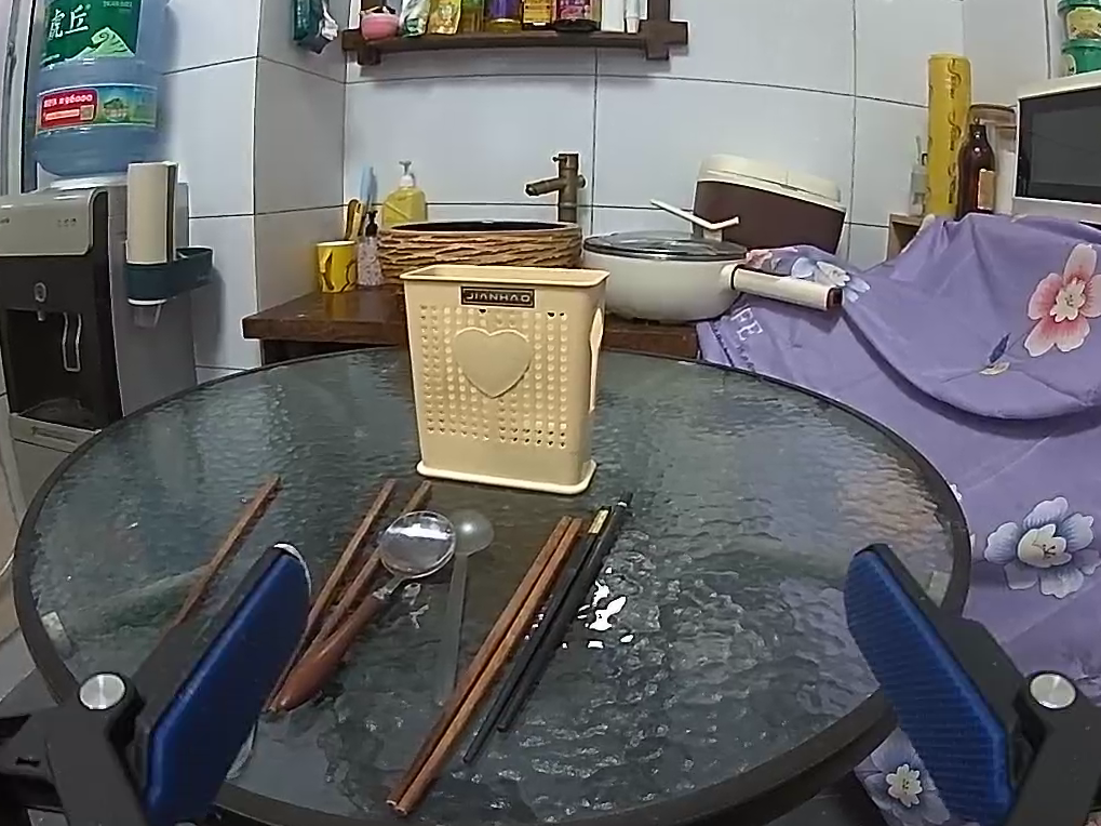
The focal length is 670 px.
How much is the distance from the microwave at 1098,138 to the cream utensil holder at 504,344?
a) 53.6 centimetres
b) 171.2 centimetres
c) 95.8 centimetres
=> c
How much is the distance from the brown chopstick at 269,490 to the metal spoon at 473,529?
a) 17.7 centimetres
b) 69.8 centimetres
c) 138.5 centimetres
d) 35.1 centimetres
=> a
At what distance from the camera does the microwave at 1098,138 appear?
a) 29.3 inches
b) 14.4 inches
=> a
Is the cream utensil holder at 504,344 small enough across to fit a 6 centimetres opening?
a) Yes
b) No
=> b
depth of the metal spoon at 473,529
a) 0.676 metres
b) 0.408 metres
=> b
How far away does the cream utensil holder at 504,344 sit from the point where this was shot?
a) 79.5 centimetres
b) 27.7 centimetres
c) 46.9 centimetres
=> c
